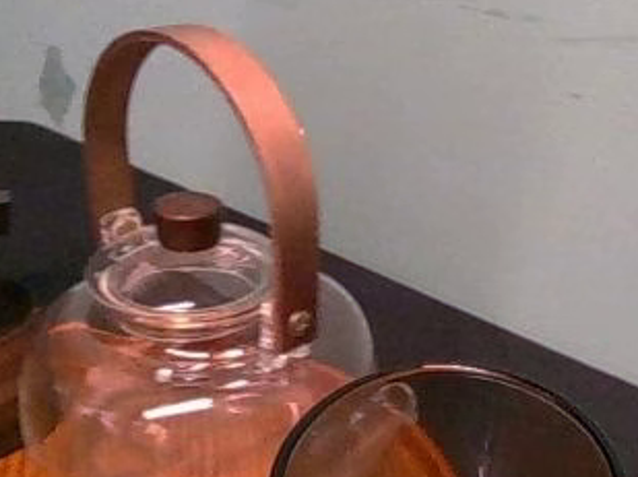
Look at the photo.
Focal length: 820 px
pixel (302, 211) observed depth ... 27.0 centimeters.
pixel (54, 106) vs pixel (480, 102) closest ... Pixel (480, 102).
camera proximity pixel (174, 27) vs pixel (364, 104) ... Pixel (174, 27).
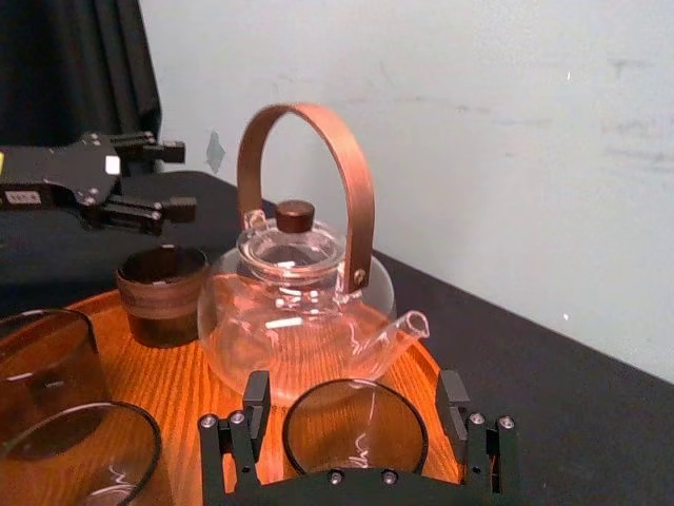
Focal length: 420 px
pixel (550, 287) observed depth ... 37.6 centimeters.
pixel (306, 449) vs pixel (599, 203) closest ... Pixel (306, 449).
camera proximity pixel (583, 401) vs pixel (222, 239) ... Pixel (583, 401).
